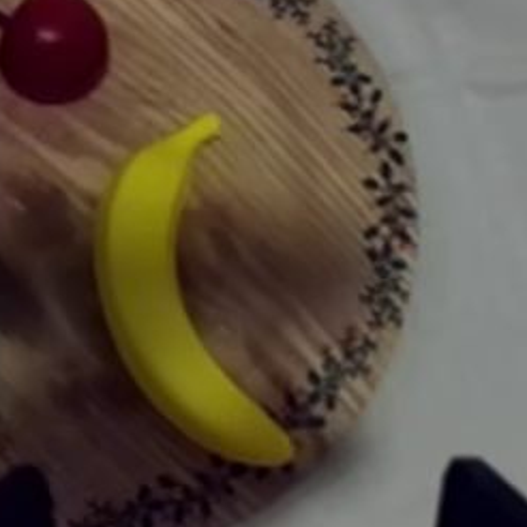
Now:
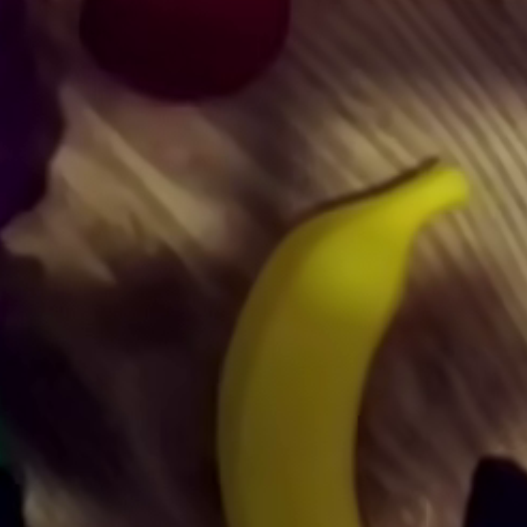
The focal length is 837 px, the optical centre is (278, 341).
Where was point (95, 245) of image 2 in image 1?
[12, 190]
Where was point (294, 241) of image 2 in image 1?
[126, 161]
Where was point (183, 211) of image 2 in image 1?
[62, 165]
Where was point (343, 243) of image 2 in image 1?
[152, 153]
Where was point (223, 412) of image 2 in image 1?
[97, 256]
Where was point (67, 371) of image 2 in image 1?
[2, 265]
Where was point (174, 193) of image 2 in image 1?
[56, 155]
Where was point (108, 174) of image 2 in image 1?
[17, 149]
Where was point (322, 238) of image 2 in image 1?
[140, 153]
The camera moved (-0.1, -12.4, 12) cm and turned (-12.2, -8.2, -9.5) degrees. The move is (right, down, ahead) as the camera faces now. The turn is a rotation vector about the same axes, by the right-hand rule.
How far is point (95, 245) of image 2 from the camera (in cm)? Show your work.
Same point in image 1: (12, 190)
Lens distortion: too large to triangulate
Depth by eye ≈ 20.3 cm
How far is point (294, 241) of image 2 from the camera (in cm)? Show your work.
Same point in image 1: (126, 161)
Lens distortion: too large to triangulate
Depth by eye ≈ 19.0 cm
